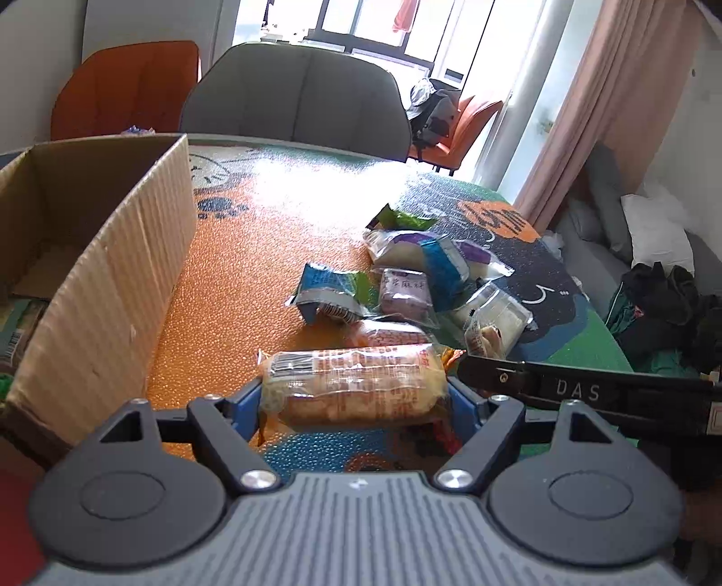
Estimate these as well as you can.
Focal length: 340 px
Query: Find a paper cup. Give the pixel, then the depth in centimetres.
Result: Paper cup not found.
Query: I'd like the distance from the camera to point (249, 45).
Result: Approximately 52.2 centimeters.
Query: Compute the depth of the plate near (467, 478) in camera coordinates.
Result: Can't see any plate.
Query: Give a pixel on a grey chair, and its distance along the optical axis in centimetres.
Result: (298, 99), 61.1 centimeters
Query: Find the open cardboard box. Give the pixel, then the depth in centimetres.
Result: (113, 289), 10.5 centimeters
Query: Where in the image can you see a long orange-brown cracker pack?
Result: (352, 383)
